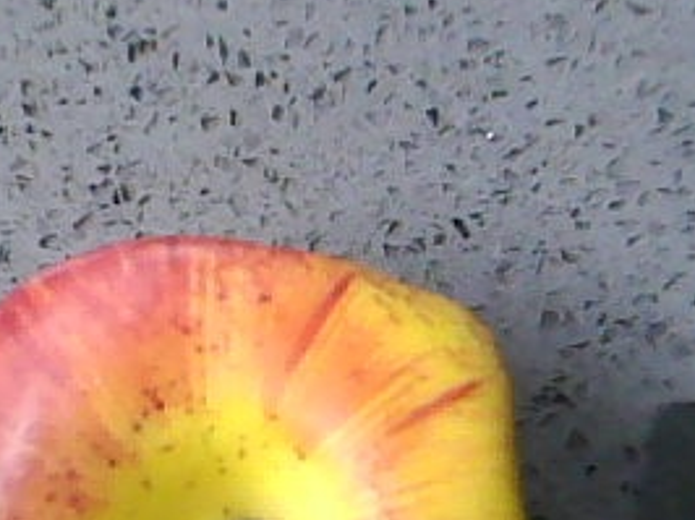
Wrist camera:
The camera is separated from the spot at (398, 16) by 196 millimeters.
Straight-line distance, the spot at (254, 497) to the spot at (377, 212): 76 millimeters.
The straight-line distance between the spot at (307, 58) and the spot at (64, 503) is 93 millimeters.
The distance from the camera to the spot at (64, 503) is 121 millimeters.
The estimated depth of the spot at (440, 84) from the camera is 195 millimeters.
